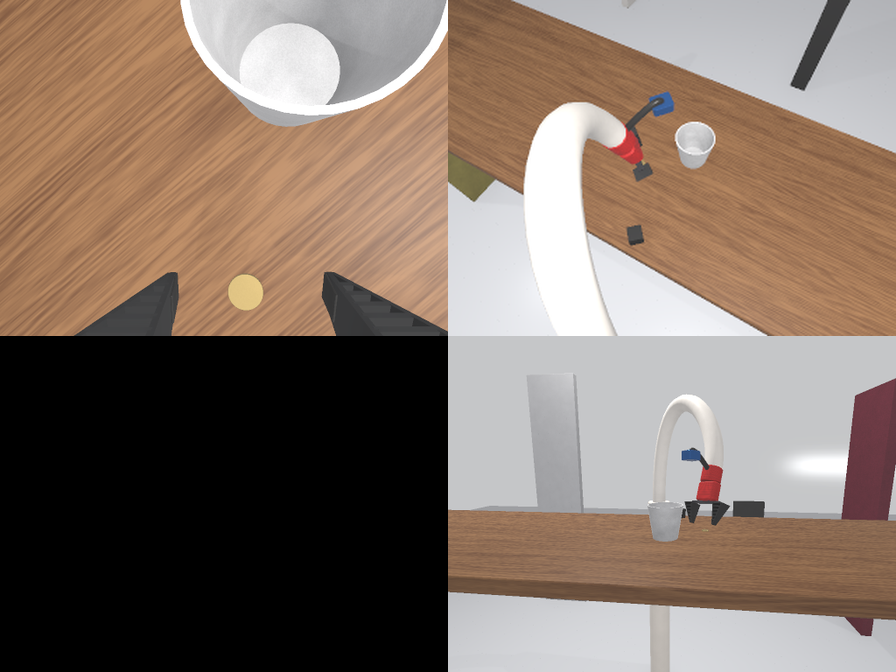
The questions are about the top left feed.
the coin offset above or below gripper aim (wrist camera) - Down 1.5cm.
